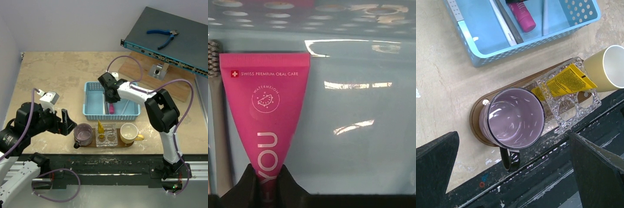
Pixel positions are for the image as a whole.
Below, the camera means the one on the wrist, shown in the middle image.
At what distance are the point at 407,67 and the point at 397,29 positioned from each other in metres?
0.039

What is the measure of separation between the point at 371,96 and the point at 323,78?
30mm

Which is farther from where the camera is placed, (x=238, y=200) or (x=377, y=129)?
(x=377, y=129)

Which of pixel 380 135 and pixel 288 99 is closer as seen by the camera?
pixel 288 99

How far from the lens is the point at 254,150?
116 millimetres

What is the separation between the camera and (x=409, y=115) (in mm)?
161

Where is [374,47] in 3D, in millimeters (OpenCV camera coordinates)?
(34, -32, 149)

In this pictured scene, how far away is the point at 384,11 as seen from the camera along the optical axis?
0.082 metres

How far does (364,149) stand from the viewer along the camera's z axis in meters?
0.162

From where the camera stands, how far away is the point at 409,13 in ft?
0.274

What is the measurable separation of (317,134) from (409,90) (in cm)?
5.8

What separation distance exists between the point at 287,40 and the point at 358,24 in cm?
4.6

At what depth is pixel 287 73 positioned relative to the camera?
4.91 inches

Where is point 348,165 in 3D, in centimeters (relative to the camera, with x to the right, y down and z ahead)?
(2.2, 3.8, 16.3)

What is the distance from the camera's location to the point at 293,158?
0.157 m

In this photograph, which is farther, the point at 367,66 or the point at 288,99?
the point at 367,66

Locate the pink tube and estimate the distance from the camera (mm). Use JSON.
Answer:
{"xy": [265, 107], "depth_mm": 120}

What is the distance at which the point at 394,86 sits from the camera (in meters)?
0.156
